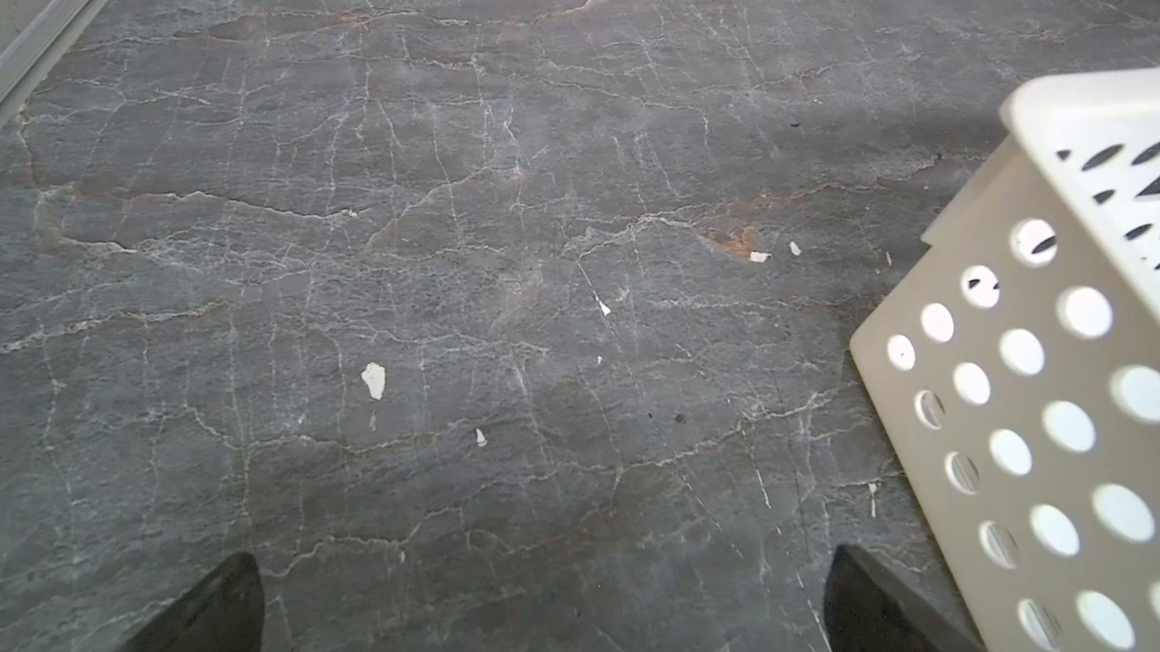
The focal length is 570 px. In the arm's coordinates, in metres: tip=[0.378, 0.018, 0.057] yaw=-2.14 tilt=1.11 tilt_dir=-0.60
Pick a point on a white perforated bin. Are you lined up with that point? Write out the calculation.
White perforated bin: at (1106, 356)
Spot straight below the gripper: (531, 637)
Error right in the picture ~ 0.097 m
Error up in the picture ~ 0.032 m
Picture right, in the arm's axes = (cos(yaw), sin(yaw)) = (cos(-2.14), sin(-2.14)) = (-0.539, -0.842)
Picture up, in the arm's axes = (-sin(yaw), cos(yaw)) = (0.842, -0.539)
Move = error right * picture right + error up * picture up = 0.097 * (-0.539, -0.842) + 0.032 * (0.842, -0.539) = (-0.025, -0.099) m
Goal = tip + move = (0.378, 0.018) + (-0.025, -0.099) = (0.353, -0.081) m
Distance to move = sqrt((-0.025)**2 + (-0.099)**2) = 0.102 m
Lined up (within 0.02 m)? 0.102 >= 0.02, so no
